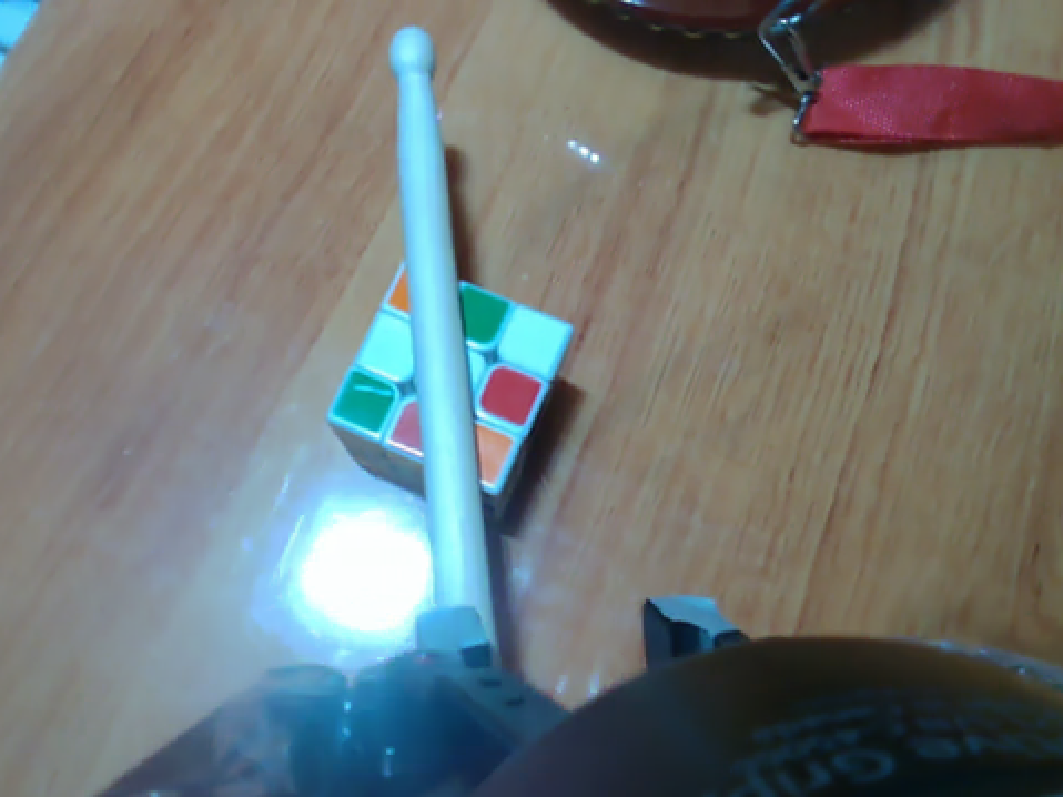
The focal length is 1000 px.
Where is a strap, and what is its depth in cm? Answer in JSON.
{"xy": [882, 107], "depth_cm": 34.3}
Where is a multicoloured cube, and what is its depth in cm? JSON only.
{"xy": [518, 340], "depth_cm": 28.9}
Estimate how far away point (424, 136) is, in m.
0.296
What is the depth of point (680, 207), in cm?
35.5
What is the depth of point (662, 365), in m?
0.341
